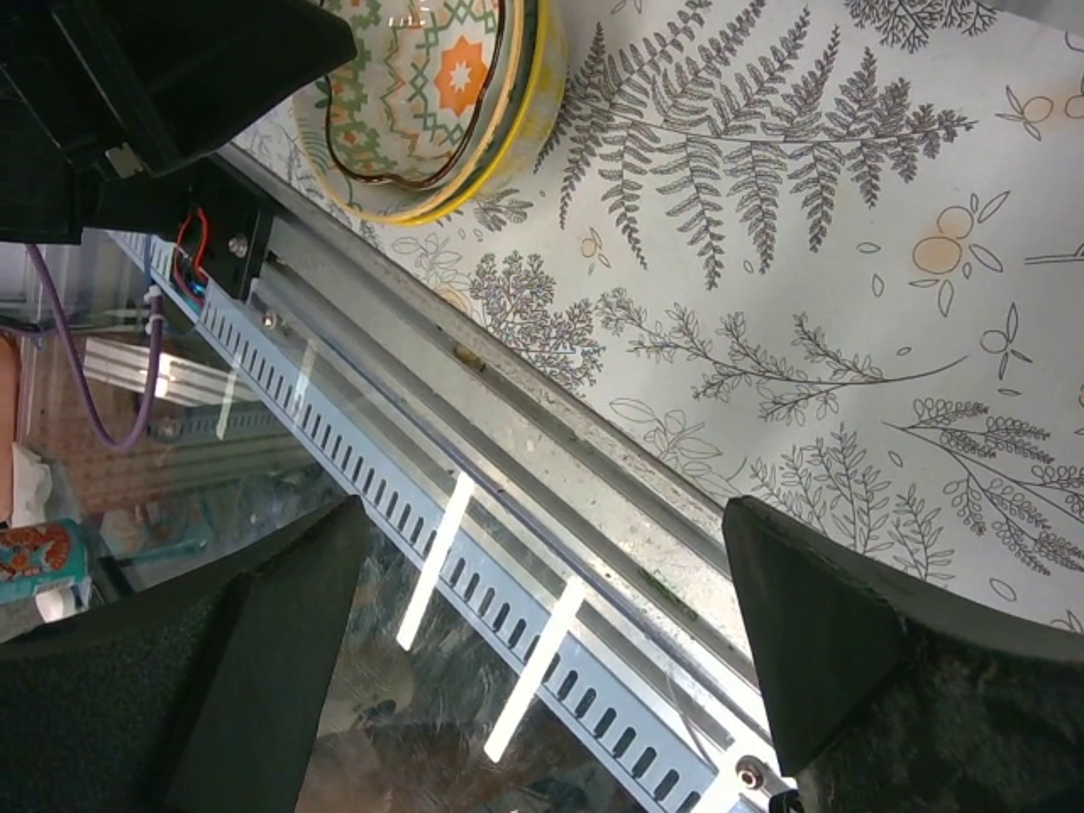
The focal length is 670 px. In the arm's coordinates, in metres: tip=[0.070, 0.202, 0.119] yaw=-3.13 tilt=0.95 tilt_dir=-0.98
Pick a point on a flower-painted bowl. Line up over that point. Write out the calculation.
Flower-painted bowl: pixel (403, 105)
Where the gripper would land: (742, 432)
Offset right in the picture: about -0.134 m
Offset up in the picture: about 0.130 m
Picture right, in the arm's axes = (cos(yaw), sin(yaw)) = (cos(-3.13), sin(-3.13)) = (-1.000, -0.012)
Picture up, in the arm's axes = (-sin(yaw), cos(yaw)) = (0.012, -1.000)
Move = offset right * picture right + offset up * picture up = -0.134 * (-1.000, -0.012) + 0.130 * (0.012, -1.000) = (0.136, -0.128) m
Goal = tip + move = (0.070, 0.202) + (0.136, -0.128) = (0.206, 0.074) m
Distance to move = sqrt(0.136^2 + (-0.128)^2) = 0.187 m
Lined up already (within 0.02 m)? 0.187 >= 0.02, so no
